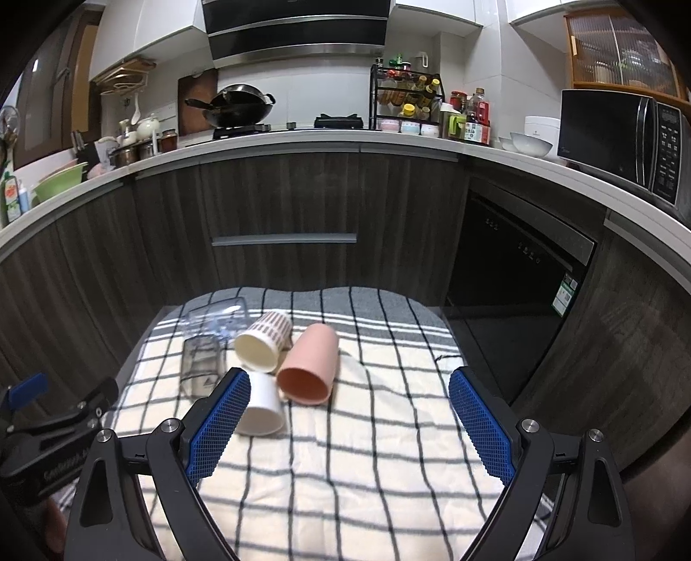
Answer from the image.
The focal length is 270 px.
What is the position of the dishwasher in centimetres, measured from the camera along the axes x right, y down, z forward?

(45.3, -9.4, 58.8)

